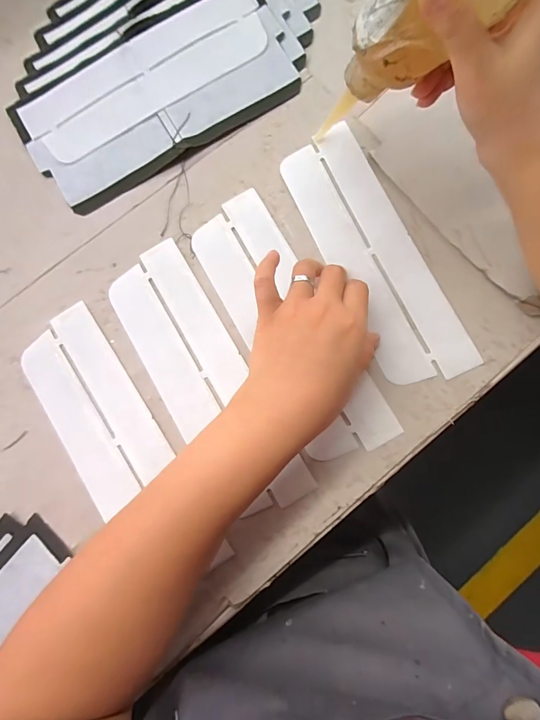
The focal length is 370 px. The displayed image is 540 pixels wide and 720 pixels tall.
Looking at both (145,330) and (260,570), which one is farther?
(145,330)

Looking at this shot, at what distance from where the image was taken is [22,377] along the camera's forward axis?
0.296 m

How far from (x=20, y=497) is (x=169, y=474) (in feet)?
0.542

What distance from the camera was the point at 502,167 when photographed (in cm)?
23.4

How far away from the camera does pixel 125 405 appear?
0.285 meters

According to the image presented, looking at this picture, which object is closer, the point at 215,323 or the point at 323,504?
the point at 323,504

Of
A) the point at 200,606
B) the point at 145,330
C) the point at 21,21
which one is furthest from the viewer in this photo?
the point at 21,21

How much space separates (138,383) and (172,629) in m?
0.164

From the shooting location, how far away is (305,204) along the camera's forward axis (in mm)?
303

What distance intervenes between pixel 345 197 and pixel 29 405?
1.006ft

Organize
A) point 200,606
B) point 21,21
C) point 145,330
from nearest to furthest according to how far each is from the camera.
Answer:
1. point 200,606
2. point 145,330
3. point 21,21

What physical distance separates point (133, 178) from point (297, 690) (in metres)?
0.361

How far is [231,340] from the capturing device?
0.951 feet

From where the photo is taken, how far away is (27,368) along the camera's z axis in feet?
0.973

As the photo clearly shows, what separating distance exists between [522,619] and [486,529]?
19.7cm

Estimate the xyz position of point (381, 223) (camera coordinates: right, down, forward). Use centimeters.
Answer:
(9.1, -11.1, 29.9)

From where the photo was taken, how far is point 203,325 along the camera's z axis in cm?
29.3

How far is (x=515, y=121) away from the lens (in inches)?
8.27

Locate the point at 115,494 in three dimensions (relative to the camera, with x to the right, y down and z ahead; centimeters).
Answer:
(-11.4, 9.9, 27.0)

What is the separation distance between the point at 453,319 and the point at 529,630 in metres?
0.953

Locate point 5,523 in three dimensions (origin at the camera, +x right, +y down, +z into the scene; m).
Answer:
(-0.201, 0.124, 0.278)

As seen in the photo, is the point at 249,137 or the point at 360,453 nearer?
the point at 360,453

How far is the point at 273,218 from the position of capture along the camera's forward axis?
30.4 centimetres
